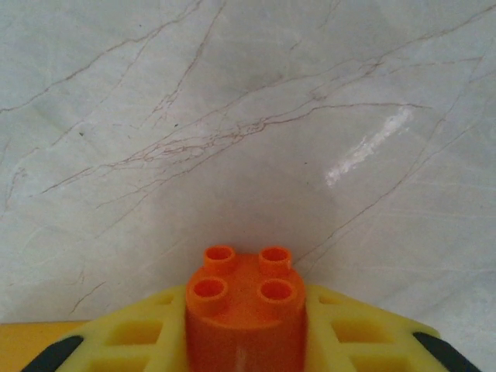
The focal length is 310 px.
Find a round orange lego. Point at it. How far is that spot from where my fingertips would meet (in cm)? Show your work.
Where the fingertips would meet: at (246, 302), depth: about 9.3 cm
Round orange lego: at (246, 318), depth: about 7.1 cm
Forward = object depth - fingertip depth = 7.1 - 9.3 = -2.2 cm
Right of the fingertips: about 0.0 cm
Down from the fingertips: about -0.5 cm
Total distance = sqrt(forward^2 + right^2 + down^2) = sqrt((-2.2)^2 + 0.0^2 + (-0.5)^2) = 2.3 cm
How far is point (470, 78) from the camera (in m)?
0.079
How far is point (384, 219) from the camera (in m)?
0.092
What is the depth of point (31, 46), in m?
0.076
